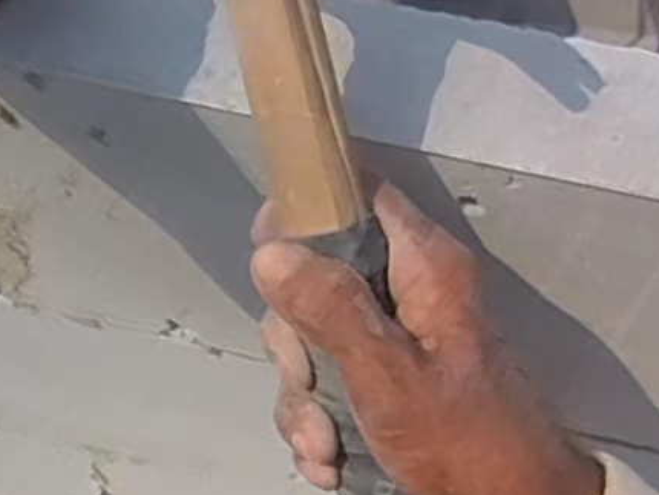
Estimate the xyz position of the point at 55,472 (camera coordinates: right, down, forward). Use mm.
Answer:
(-225, 185, 795)

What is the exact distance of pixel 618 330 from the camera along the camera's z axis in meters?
0.428

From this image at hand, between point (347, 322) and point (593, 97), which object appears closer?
point (347, 322)

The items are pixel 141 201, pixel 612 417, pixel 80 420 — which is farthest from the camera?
pixel 80 420

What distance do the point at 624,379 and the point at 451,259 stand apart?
18.3 cm

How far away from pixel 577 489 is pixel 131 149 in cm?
22.3

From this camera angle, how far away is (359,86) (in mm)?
374

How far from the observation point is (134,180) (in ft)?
1.389

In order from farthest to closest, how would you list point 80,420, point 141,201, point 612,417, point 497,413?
point 80,420
point 612,417
point 141,201
point 497,413

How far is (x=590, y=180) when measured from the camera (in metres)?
0.354

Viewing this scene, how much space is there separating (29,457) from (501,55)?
0.553 meters

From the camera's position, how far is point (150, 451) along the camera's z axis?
27.33 inches

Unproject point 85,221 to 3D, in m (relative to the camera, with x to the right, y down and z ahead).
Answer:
(-0.116, -0.012, 0.456)

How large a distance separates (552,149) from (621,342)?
0.388ft

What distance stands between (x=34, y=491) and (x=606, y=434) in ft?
1.782

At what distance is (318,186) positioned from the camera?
31.0 cm

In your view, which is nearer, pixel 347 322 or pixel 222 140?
pixel 347 322

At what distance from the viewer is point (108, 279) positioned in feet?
1.645

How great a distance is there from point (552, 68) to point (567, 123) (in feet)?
0.093

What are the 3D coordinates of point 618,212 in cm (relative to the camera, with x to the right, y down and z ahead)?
(10.8, -1.3, 36.2)

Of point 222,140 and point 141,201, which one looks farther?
point 141,201

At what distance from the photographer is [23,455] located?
0.774 metres

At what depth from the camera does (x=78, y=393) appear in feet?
2.100
